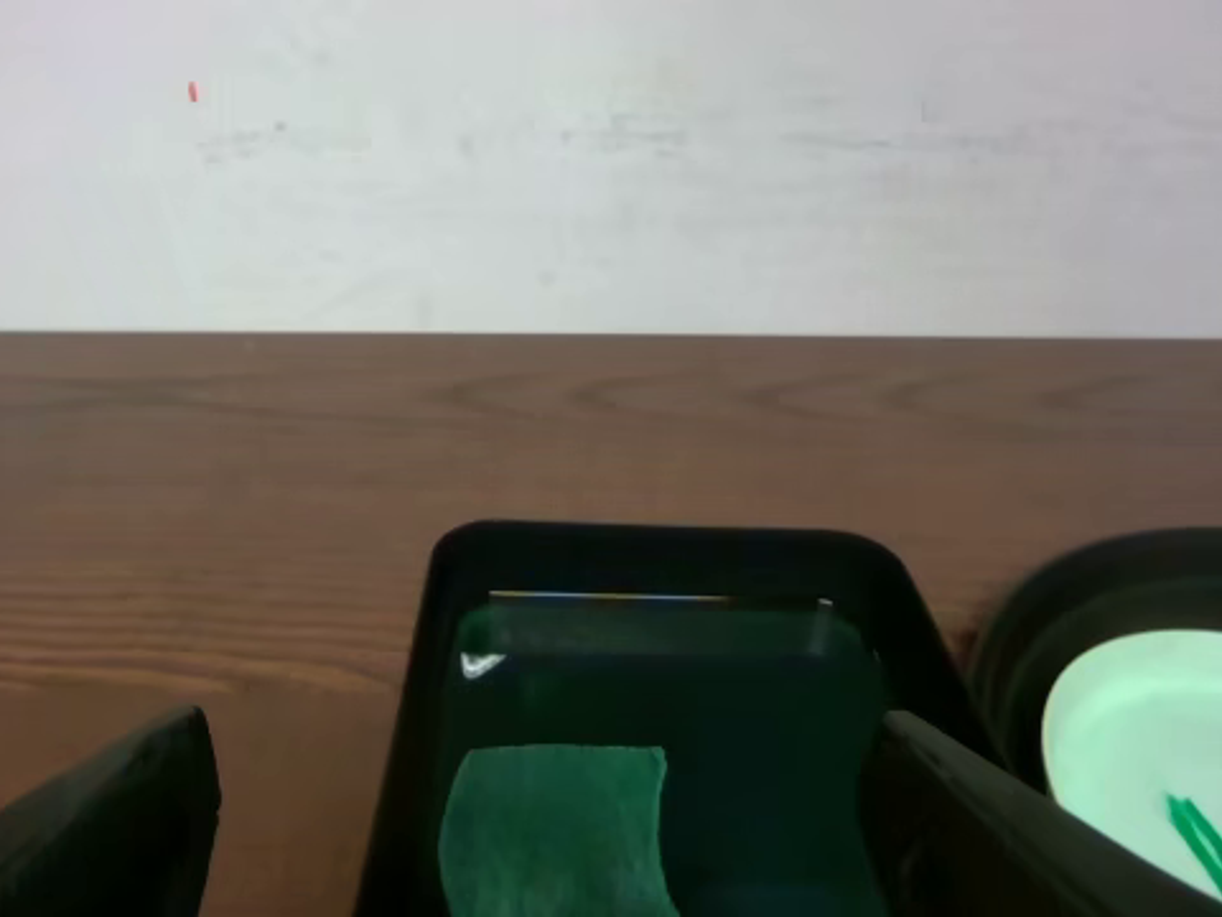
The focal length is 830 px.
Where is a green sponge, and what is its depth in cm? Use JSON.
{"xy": [548, 836], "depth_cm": 23.7}
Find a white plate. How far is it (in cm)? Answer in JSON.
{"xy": [1192, 714], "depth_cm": 30.4}
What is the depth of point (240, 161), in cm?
54.3
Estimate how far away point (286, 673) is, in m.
0.328
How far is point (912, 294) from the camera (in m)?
0.598
